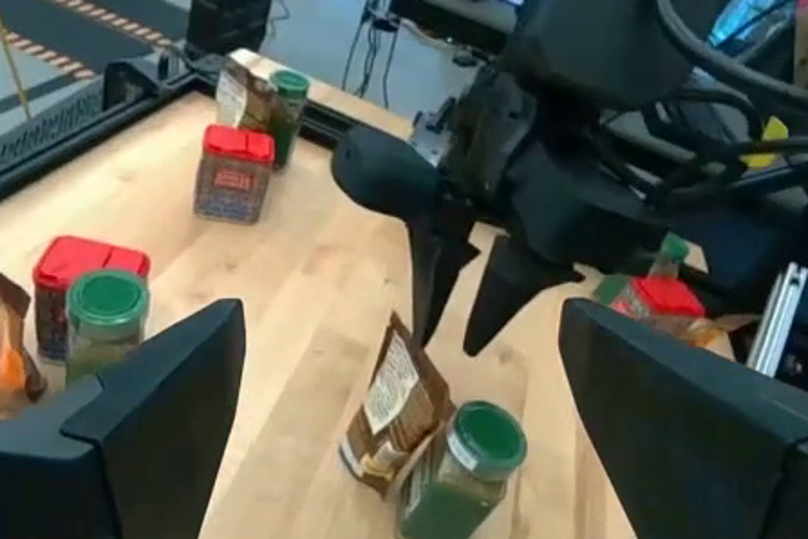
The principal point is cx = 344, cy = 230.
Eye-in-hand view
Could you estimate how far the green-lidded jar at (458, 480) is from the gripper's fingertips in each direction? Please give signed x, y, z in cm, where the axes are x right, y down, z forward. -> (5.4, 12.2, 21.9)
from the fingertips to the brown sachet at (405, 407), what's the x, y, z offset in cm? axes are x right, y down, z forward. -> (2.7, 8.8, 24.5)
